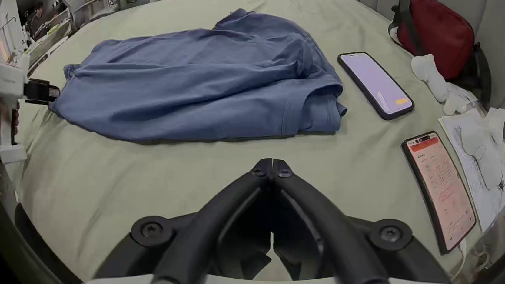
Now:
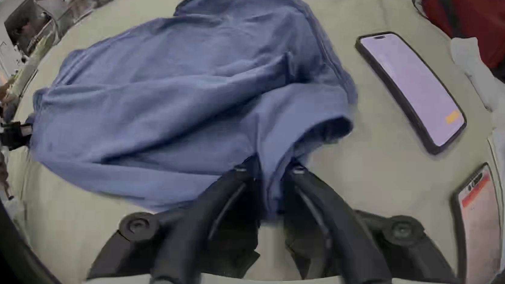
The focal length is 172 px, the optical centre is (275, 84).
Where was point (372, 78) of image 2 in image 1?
[344, 77]
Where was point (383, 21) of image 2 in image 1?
[359, 45]
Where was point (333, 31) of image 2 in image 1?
[322, 50]
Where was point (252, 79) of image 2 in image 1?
[273, 68]
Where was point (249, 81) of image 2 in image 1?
[271, 69]
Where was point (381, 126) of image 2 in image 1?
[347, 101]
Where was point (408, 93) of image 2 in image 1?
[368, 85]
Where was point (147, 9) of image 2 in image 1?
[179, 20]
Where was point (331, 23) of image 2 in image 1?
[322, 45]
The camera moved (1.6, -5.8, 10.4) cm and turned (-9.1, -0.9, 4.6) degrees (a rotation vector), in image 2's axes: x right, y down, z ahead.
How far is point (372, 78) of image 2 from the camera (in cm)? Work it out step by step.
In image 1: (344, 77)
Lens distortion: too large to triangulate
Estimated depth ≈ 16.4 cm
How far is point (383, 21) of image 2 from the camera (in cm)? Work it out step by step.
In image 1: (359, 45)
Lens distortion: too large to triangulate
Estimated depth ≈ 24.1 cm
